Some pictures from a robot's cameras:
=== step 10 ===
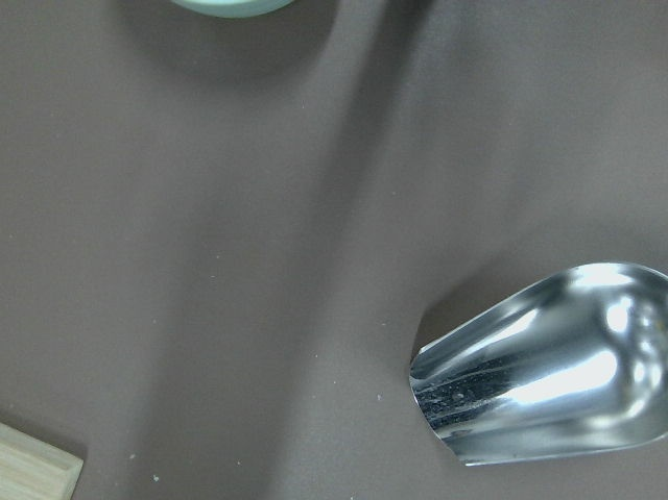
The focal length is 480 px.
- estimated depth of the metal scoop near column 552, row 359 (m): 0.262
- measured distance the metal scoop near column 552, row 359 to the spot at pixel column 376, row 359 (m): 0.096
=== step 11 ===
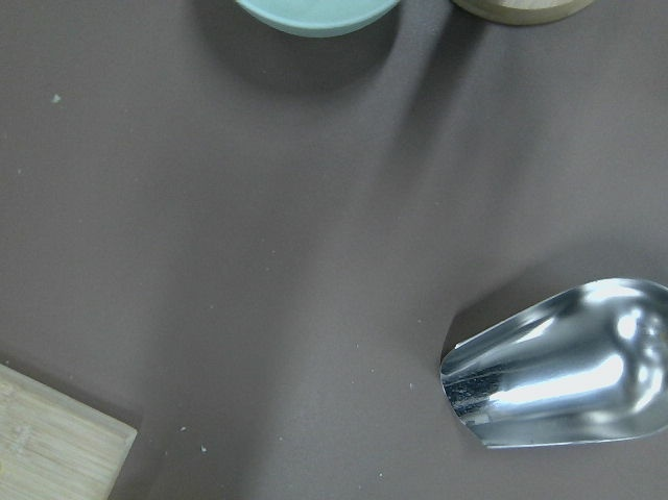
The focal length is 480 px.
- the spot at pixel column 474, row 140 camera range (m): 0.308
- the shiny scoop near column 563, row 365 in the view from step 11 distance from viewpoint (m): 0.299
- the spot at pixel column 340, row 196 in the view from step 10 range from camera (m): 0.280
